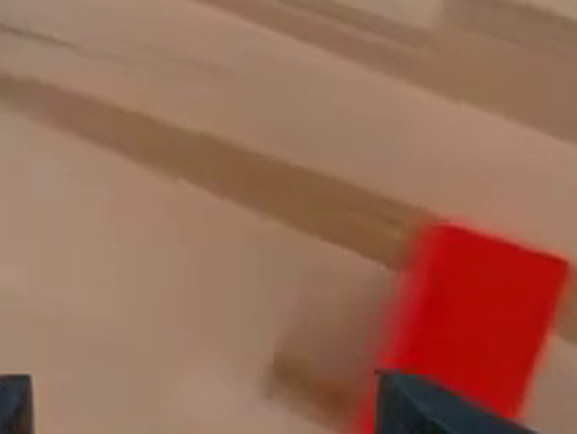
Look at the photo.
Prompt: What's the camera depth reading for pixel column 499, row 142 (centimetres)?
Response: 23.2

Prompt: What's the camera depth reading for pixel column 74, row 25 (centimetres)?
Response: 23.1

Prompt: What's the camera depth reading for pixel column 155, row 126 (centimetres)?
Response: 23.1

Prompt: What's the camera depth reading for pixel column 139, row 177 (centimetres)?
Response: 23.1

Prompt: What's the camera depth reading for pixel column 553, row 17 (centimetres)?
Response: 23.3

Prompt: What's the camera depth reading for pixel column 77, row 310 (centimetres)?
Response: 23.0

Prompt: Pixel column 142, row 42 — depth (centimetres)?
Response: 23.1

